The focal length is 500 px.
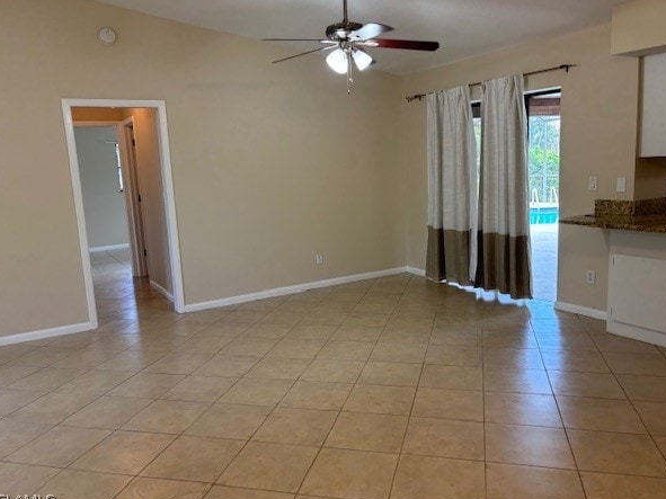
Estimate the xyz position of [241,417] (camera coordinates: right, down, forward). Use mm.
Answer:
(-527, 969, 2915)

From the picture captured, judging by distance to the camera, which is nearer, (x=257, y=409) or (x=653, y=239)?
(x=257, y=409)

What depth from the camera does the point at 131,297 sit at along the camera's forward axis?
19.0 feet

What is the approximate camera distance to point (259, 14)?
431cm

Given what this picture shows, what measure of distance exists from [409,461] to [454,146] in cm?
371

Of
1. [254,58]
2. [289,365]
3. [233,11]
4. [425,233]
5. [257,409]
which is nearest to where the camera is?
[257,409]

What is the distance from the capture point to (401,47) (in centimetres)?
326

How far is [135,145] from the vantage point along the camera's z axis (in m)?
6.07

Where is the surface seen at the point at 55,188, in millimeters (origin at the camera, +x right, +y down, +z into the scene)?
(-2391, -525, 4314)

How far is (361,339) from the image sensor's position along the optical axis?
4.11 meters

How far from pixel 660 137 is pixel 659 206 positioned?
64 cm

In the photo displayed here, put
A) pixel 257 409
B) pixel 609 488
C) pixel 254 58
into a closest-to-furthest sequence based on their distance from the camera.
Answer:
pixel 609 488
pixel 257 409
pixel 254 58

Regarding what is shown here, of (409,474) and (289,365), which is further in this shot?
(289,365)

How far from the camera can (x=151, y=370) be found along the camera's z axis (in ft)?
12.0

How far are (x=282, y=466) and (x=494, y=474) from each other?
978 millimetres

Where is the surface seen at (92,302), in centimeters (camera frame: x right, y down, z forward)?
(-221, 49, 463)

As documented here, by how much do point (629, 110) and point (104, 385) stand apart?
4376 mm

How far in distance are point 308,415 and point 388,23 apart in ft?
10.8

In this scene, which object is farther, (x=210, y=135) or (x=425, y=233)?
(x=425, y=233)

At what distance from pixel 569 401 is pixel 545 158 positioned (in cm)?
340

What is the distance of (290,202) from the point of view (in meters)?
5.51

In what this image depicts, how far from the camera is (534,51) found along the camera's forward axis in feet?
14.8

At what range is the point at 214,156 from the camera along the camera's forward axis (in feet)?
16.4
